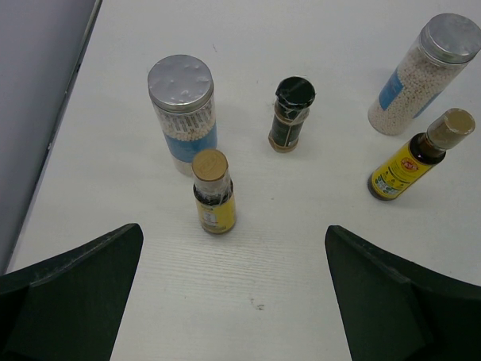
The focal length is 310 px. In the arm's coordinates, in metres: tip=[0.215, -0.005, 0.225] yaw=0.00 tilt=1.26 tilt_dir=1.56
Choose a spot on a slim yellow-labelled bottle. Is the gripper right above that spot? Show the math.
Slim yellow-labelled bottle: pixel (424, 151)
Where the gripper would land: (232, 280)
Gap right in the image ≈ 0.181 m
Gap up in the image ≈ 0.110 m
Image right, in the arm's axes = (cos(yaw), sin(yaw)) = (cos(0.00), sin(0.00)) = (1.000, 0.000)
Image up, in the arm's axes = (-sin(yaw), cos(yaw)) = (0.000, 1.000)
Move = gap right * image right + gap up * image up = 0.181 * (1.000, 0.000) + 0.110 * (0.000, 1.000) = (0.181, 0.110) m
Goal = tip + move = (0.215, -0.005) + (0.181, 0.110) = (0.396, 0.105) m
Distance to move = sqrt(0.181^2 + 0.110^2) = 0.212 m
Lined up (within 0.02 m)? 0.212 >= 0.02, so no
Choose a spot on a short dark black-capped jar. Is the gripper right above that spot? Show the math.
Short dark black-capped jar: pixel (294, 90)
Where the gripper would land: (232, 280)
Gap right in the image ≈ 0.060 m
Gap up in the image ≈ 0.179 m
Image right, in the arm's axes = (cos(yaw), sin(yaw)) = (cos(0.00), sin(0.00)) = (1.000, 0.000)
Image up, in the arm's axes = (-sin(yaw), cos(yaw)) = (0.000, 1.000)
Move = gap right * image right + gap up * image up = 0.060 * (1.000, 0.000) + 0.179 * (0.000, 1.000) = (0.060, 0.179) m
Goal = tip + move = (0.215, -0.005) + (0.060, 0.179) = (0.275, 0.174) m
Distance to move = sqrt(0.060^2 + 0.179^2) = 0.189 m
Lined up (within 0.02 m)? 0.189 >= 0.02, so no
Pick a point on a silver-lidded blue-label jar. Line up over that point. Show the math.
Silver-lidded blue-label jar: pixel (180, 79)
Where the gripper would land: (232, 280)
Gap right in the image ≈ -0.049 m
Gap up in the image ≈ 0.152 m
Image right, in the arm's axes = (cos(yaw), sin(yaw)) = (cos(0.00), sin(0.00)) = (1.000, 0.000)
Image up, in the arm's axes = (-sin(yaw), cos(yaw)) = (0.000, 1.000)
Move = gap right * image right + gap up * image up = -0.049 * (1.000, 0.000) + 0.152 * (0.000, 1.000) = (-0.049, 0.152) m
Goal = tip + move = (0.215, -0.005) + (-0.049, 0.152) = (0.166, 0.147) m
Distance to move = sqrt((-0.049)^2 + 0.152^2) = 0.160 m
Lined up before moving (within 0.02 m)? 0.160 >= 0.02, so no
